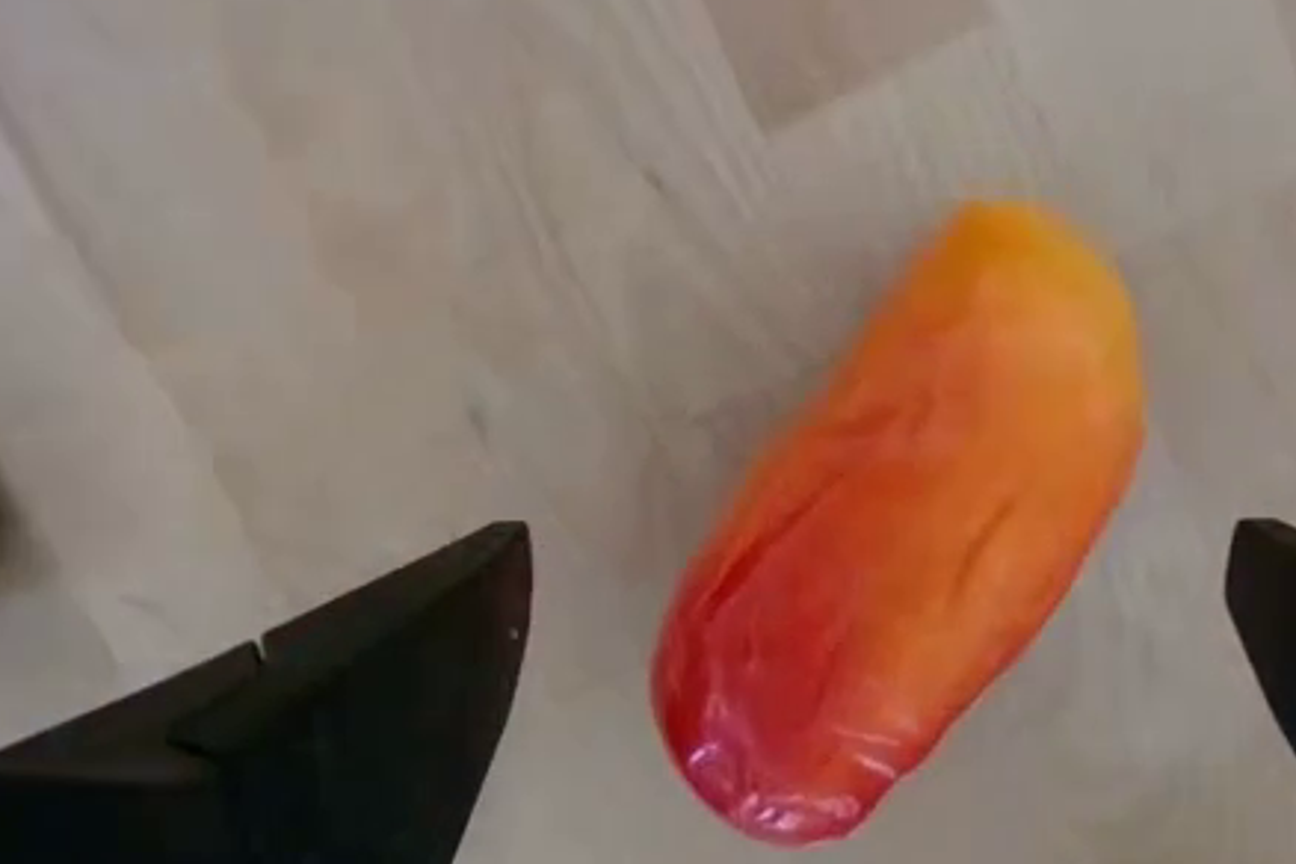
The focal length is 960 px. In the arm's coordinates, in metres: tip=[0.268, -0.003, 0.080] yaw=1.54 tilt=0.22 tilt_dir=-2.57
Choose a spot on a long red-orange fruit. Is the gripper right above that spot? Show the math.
Long red-orange fruit: pixel (909, 516)
Spot straight below the gripper: (886, 475)
Offset right in the image ≈ 0.003 m
Offset up in the image ≈ -0.006 m
Image right, in the arm's axes = (cos(yaw), sin(yaw)) = (cos(1.54), sin(1.54)) = (0.031, 1.000)
Image up, in the arm's axes = (-sin(yaw), cos(yaw)) = (-1.000, 0.031)
Move = offset right × image right + offset up × image up = 0.003 × (0.031, 1.000) + (-0.006) × (-1.000, 0.031) = (0.006, 0.003) m
Target = tip + move = (0.268, -0.003) + (0.006, 0.003) = (0.274, 0.000) m
Length of the move = √(0.006² + 0.003²) = 0.007 m
Lined up (within 0.02 m)? 0.007 < 0.02, so yes
